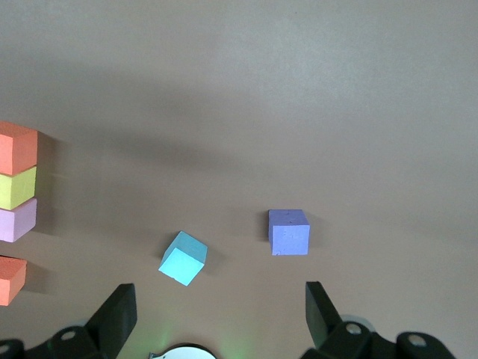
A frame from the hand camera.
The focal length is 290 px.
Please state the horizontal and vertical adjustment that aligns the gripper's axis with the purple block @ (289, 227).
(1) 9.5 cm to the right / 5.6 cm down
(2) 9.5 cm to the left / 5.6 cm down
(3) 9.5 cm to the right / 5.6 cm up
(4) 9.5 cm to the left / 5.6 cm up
1
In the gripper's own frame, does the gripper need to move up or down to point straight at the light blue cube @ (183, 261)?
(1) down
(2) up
1
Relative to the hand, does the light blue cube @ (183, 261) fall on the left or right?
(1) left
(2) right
1
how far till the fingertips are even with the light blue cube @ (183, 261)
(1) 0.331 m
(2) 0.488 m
1
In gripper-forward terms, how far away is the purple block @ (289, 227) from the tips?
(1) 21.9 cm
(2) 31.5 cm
2
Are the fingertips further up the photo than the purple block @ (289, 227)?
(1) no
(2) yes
1
